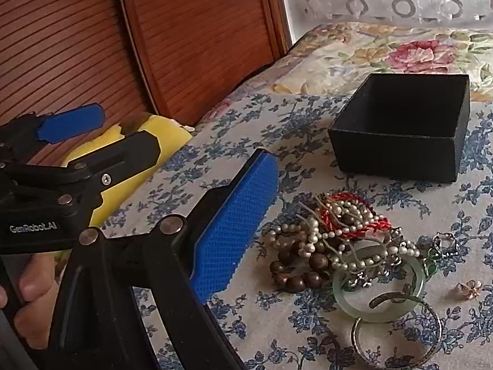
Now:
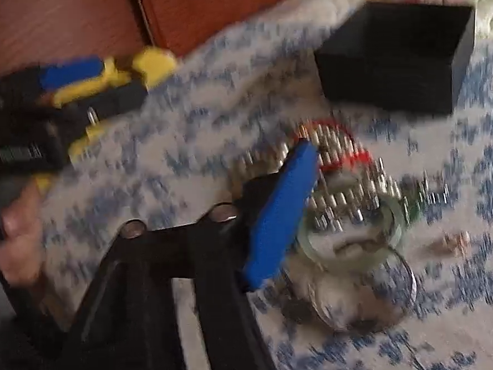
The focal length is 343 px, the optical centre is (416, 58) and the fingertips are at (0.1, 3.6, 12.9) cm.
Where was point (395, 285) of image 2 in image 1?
[422, 328]
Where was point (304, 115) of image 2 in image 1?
[322, 187]
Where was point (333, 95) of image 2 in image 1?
[348, 169]
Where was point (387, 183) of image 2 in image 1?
[406, 245]
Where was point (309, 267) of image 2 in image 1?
[348, 320]
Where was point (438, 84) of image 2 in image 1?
[443, 156]
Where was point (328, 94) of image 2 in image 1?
[343, 168]
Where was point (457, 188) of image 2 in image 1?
[466, 243]
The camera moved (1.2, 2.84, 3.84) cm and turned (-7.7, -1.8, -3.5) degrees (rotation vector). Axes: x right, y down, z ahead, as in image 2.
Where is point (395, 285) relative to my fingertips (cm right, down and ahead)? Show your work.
Match in image 1: (422, 328)
Lens distortion: too large to triangulate
Depth ≈ 16.5 cm
Right of the camera ≈ -1.2 cm
Down from the camera ≈ 13.0 cm
Offset = (right, down, depth) - fingertips = (-1.2, 13.0, 16.5) - (0.1, 3.6, 12.9) = (-1.3, 9.4, 3.6) cm
Between the fingers? no
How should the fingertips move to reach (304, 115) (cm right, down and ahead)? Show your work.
Match in image 1: (322, 187)
Lens distortion: too large to triangulate
Depth ≈ 30.3 cm
Right of the camera ≈ -10.4 cm
Down from the camera ≈ 5.3 cm
Offset = (right, down, depth) - fingertips = (-10.4, 5.3, 30.3) - (0.1, 3.6, 12.9) = (-10.5, 1.7, 17.4) cm
Between the fingers? no
